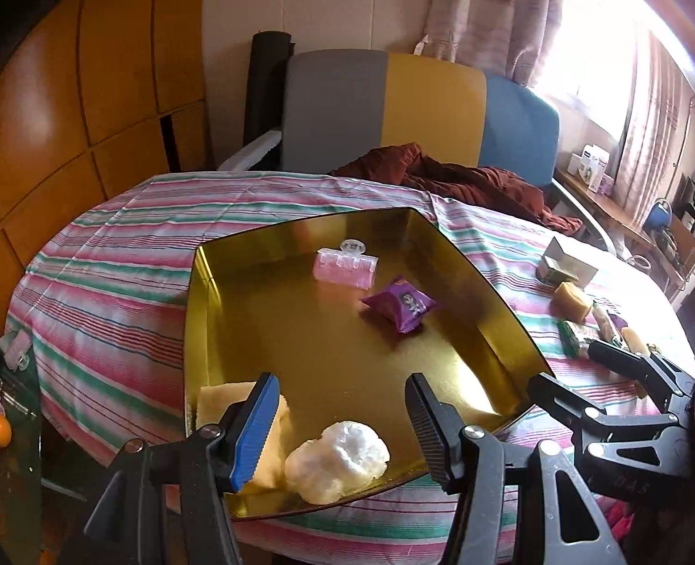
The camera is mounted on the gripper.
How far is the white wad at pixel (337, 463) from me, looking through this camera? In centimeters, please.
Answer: 13.6 centimetres
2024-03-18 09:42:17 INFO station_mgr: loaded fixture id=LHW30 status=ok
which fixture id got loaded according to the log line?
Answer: the fixture id is LHW30.
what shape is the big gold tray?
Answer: roughly rectangular with rounded corners
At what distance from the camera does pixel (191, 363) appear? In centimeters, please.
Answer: 18.0 centimetres
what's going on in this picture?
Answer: black robot grippers are reaching toward a gold tray holding a few small items, on a table with a striped cloth in a sunlit room.
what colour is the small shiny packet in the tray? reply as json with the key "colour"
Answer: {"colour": "purple"}
